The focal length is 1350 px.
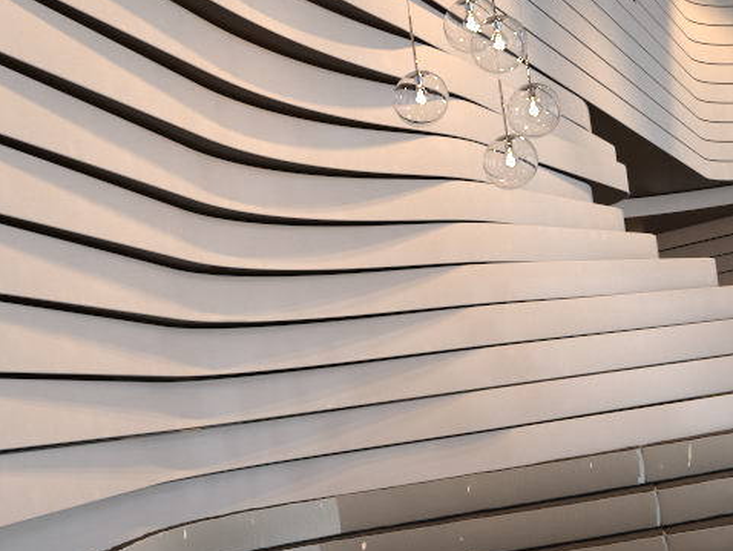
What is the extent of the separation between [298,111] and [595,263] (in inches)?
83.1

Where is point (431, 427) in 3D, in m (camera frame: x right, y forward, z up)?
(0.28, 5.72, -0.64)

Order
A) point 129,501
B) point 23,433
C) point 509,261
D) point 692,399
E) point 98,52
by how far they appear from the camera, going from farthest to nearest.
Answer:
1. point 692,399
2. point 509,261
3. point 129,501
4. point 98,52
5. point 23,433

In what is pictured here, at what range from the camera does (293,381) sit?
17.8 feet

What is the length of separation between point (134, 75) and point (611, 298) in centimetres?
321

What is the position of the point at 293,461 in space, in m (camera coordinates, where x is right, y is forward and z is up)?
(-0.30, 5.52, -0.76)

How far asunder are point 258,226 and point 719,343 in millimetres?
2795

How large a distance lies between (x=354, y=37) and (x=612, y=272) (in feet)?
6.84

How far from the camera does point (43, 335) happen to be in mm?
3434

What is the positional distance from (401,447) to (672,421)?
1.38m

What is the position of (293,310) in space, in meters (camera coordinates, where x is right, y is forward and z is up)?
(-0.28, 5.26, -0.14)

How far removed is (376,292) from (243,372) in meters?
0.76

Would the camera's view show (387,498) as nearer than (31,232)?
No

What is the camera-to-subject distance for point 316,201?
17.2ft

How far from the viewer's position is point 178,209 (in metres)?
4.44

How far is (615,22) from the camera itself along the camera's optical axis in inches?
377

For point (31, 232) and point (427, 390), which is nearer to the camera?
point (31, 232)

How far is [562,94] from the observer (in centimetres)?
779

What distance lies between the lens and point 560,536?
5.71m

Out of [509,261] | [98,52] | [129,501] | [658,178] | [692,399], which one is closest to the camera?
[98,52]

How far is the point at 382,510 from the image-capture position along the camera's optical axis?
5613 millimetres

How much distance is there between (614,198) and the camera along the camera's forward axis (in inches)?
346

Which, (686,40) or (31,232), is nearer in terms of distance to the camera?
(31,232)
